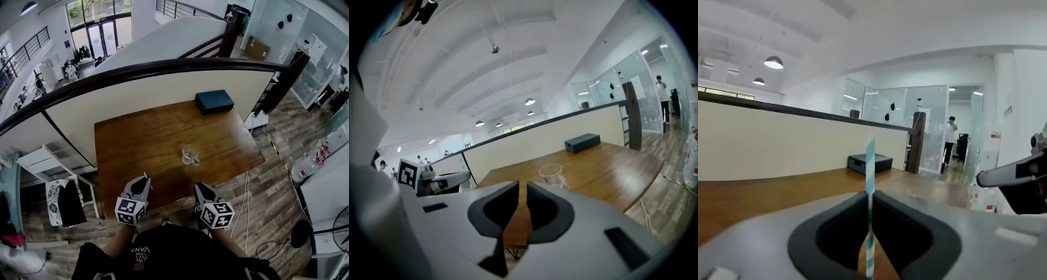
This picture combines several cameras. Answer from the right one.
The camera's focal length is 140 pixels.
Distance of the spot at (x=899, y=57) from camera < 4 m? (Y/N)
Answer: Y
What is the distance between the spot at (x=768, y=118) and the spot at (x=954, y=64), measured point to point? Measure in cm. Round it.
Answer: 426 cm
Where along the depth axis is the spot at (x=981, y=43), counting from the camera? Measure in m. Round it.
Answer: 1.26 m
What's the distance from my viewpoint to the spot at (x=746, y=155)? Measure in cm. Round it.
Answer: 40 cm
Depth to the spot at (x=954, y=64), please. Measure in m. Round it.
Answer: 3.17 m
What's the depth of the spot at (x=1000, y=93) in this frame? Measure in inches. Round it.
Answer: 89 in
